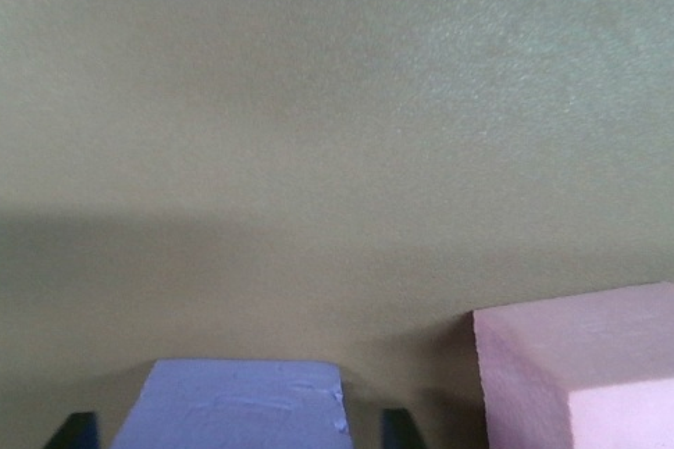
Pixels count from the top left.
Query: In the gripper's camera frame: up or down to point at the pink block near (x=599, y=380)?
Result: up
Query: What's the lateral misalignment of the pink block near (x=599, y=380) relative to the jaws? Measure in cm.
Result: right by 8.3 cm
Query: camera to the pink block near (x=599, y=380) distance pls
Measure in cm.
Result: 11.9 cm
